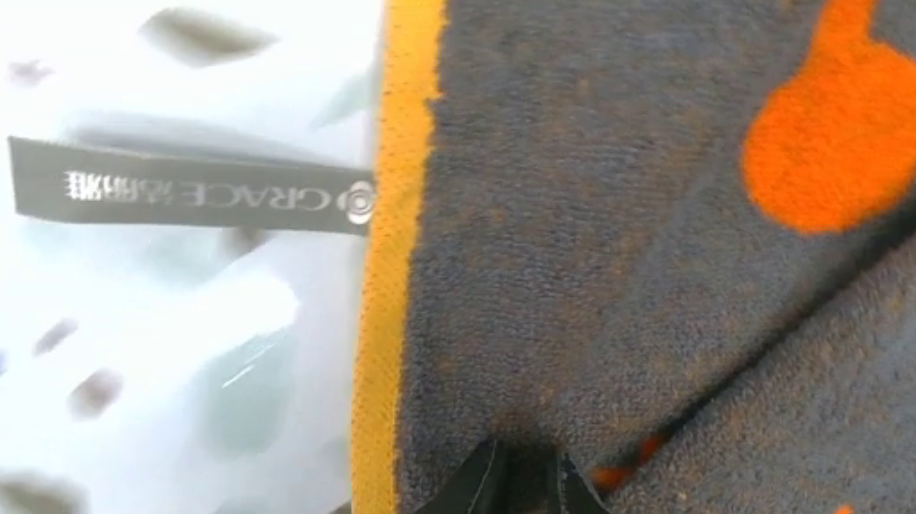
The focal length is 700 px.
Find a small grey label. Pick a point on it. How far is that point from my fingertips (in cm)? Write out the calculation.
Where the fingertips would meet: at (524, 459), depth ≈ 14.8 cm
Small grey label: at (63, 181), depth ≈ 11.4 cm
Ahead = object depth − fingertip depth = 11.4 − 14.8 = -3.4 cm
Right of the fingertips ≈ -7.4 cm
Down from the fingertips ≈ -5.1 cm
Total distance = √(ahead² + right² + down²) = √((-3.4)² + (-7.4)² + (-5.1)²) = 9.6 cm
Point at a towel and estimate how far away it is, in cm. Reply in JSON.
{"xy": [750, 221], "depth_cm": 13.9}
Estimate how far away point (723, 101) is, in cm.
13.0
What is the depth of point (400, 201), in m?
0.125
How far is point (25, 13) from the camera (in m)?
0.104
